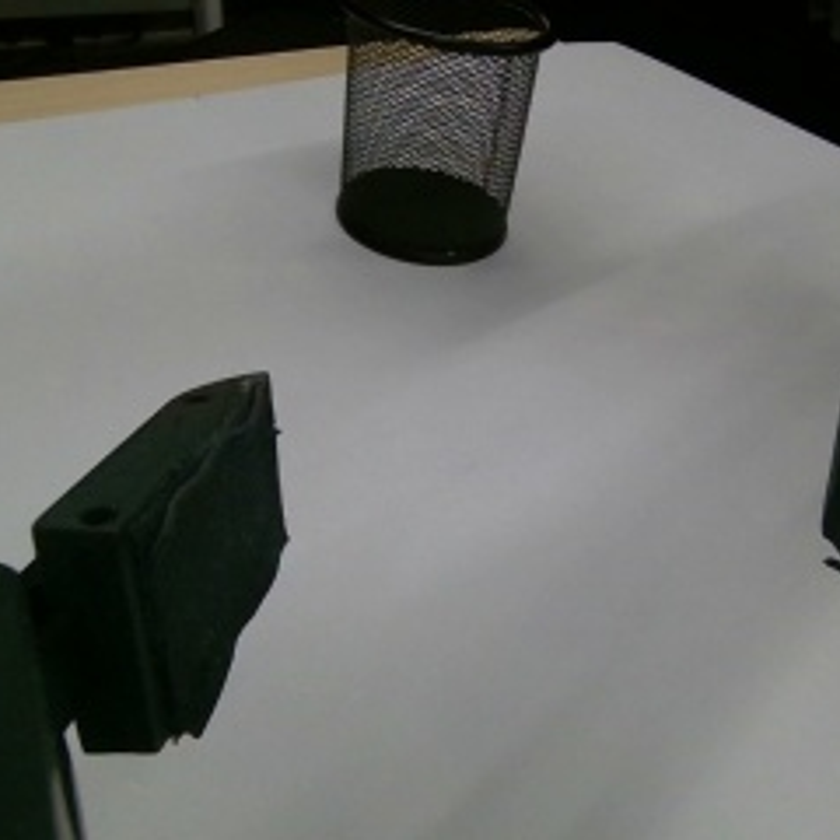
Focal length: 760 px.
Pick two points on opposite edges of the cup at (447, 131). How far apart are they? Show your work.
Physical size: about 7.6 cm
Endpoints: (343, 128), (522, 134)
Apparent size = sqrt((522 - 343)^2 + (134 - 128)^2) = 179 px
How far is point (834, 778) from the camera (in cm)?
20.1
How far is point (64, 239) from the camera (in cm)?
30.8
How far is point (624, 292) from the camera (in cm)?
36.2
